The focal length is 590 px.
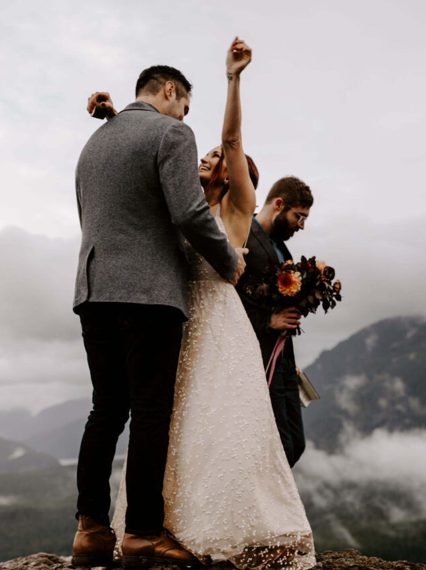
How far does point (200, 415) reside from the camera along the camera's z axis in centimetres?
349

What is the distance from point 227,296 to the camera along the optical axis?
147 inches

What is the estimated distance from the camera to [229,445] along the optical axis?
3442mm

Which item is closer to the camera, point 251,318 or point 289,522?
point 289,522

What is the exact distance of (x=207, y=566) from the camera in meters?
3.37

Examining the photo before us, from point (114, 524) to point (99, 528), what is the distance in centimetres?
27

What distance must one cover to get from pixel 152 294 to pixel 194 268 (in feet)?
2.06

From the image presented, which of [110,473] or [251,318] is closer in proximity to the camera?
[110,473]

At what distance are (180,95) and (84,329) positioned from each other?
1.62 m

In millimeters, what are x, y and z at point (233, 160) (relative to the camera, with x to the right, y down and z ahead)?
(127, -791, 3740)

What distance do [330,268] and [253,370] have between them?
1.33 metres

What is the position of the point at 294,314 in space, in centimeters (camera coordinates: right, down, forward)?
(63, 23, 453)

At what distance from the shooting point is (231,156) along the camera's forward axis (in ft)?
12.2

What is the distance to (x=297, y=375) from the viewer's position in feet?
16.8

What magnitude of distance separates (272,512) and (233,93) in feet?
8.39

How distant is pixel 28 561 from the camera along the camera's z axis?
519cm

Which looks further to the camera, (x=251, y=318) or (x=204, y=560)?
(x=251, y=318)

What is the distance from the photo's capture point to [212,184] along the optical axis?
4147mm

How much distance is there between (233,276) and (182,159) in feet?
2.74

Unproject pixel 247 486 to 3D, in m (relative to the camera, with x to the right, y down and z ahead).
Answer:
(0.21, 1.19, 3.42)

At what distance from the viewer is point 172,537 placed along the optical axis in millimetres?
3397
